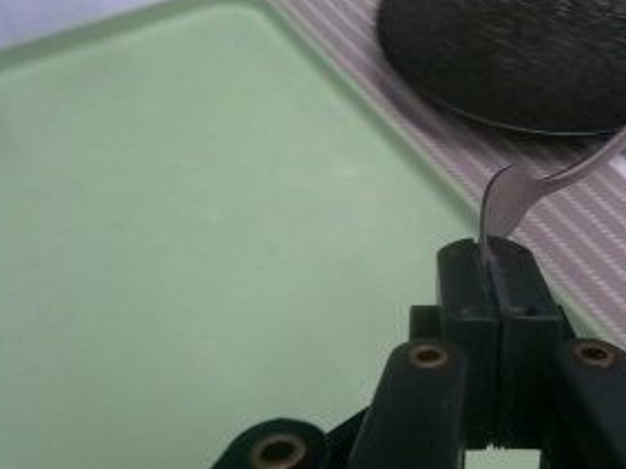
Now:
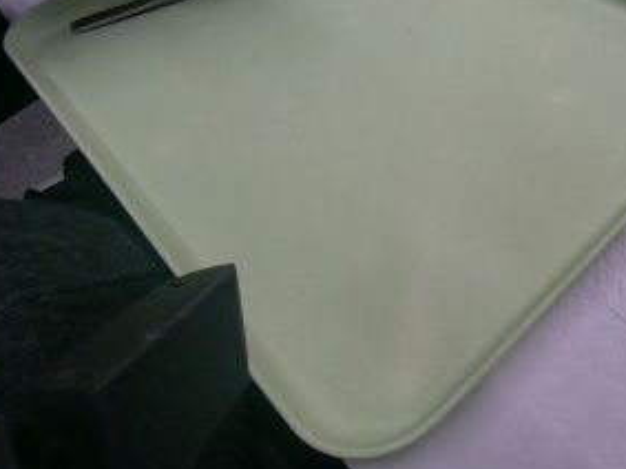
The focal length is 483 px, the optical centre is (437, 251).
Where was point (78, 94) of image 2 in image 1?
out of view
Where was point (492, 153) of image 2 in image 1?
out of view
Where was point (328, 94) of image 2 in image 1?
[141, 326]
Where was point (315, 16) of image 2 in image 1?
[171, 196]
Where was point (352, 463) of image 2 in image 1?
out of view
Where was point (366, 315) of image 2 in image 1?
out of view
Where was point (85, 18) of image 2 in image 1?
out of view
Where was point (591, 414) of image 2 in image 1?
out of view
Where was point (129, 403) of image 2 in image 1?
on the gripper
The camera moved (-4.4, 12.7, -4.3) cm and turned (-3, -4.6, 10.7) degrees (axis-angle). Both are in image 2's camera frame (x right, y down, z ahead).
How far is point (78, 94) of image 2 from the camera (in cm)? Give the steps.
Match in image 1: out of view, so can't triangulate
Depth by eye ≈ 28.3 cm
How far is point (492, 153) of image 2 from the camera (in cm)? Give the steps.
Match in image 1: out of view, so can't triangulate
Depth by eye ≈ 22.6 cm
